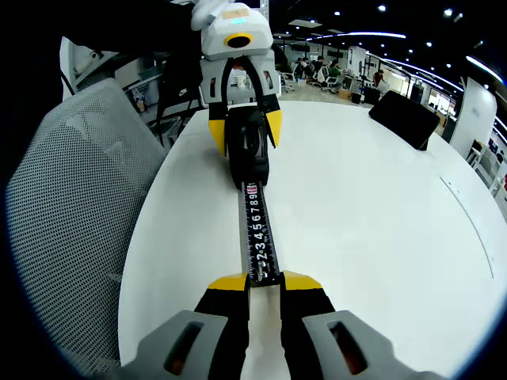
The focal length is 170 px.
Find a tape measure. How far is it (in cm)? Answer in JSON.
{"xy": [261, 253], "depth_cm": 12.7}
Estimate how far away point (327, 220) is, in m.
0.17
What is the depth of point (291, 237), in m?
0.16
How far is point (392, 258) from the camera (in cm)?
12.6
